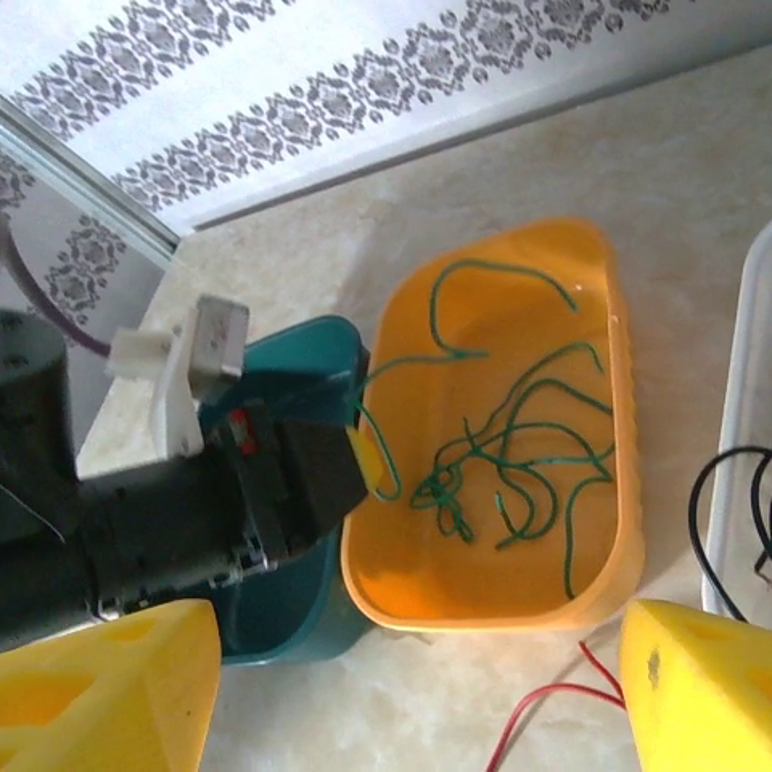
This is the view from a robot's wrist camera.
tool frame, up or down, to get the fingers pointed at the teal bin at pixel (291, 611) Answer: down
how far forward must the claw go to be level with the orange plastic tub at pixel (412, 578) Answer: 22.6 cm
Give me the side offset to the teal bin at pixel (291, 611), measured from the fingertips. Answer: 8.5 cm left
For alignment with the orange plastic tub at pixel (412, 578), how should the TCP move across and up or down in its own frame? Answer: 0.1 cm left, then 19.3 cm down
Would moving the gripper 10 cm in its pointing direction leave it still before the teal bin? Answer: yes
